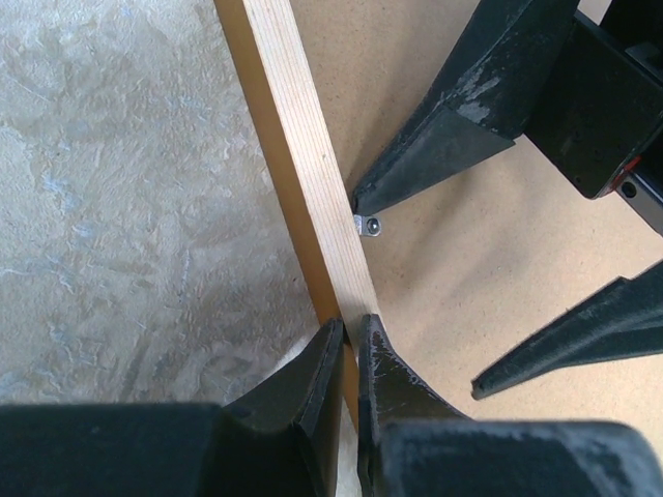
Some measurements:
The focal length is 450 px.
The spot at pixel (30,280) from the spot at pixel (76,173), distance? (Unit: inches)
Around 1.2 inches.

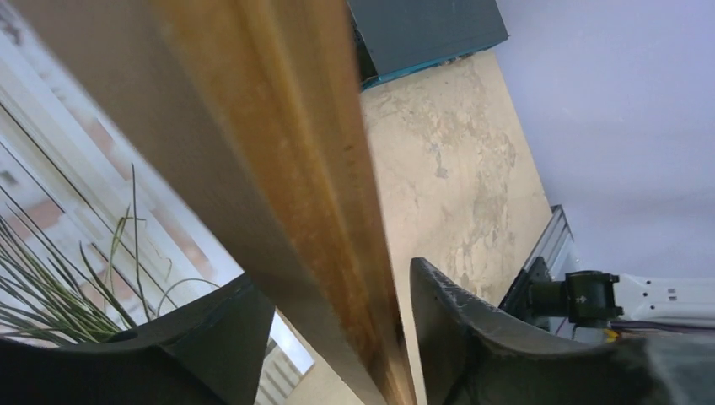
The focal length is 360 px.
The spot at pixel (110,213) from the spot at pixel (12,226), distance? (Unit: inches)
Around 2.0 inches.

